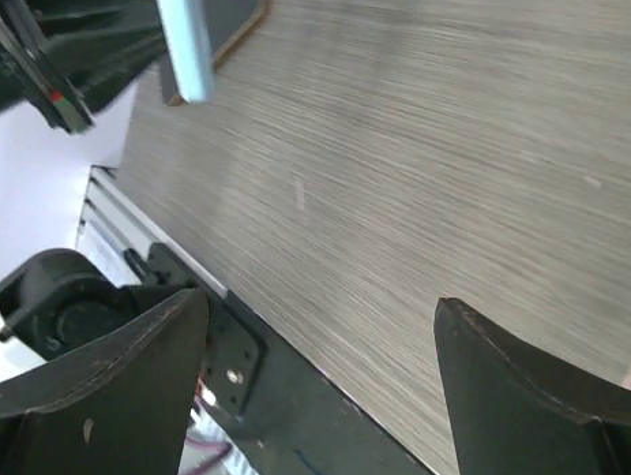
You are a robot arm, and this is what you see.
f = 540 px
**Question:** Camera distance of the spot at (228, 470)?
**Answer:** Approximately 16.8 inches.

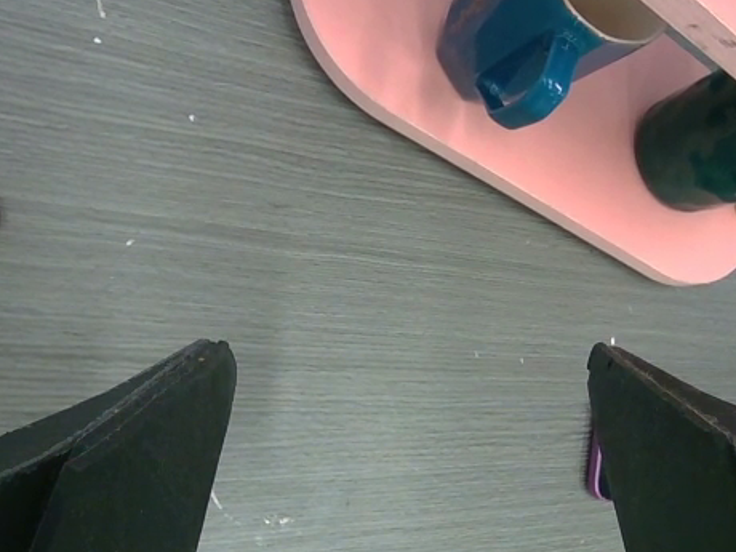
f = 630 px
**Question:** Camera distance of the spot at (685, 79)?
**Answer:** Approximately 17.7 inches.

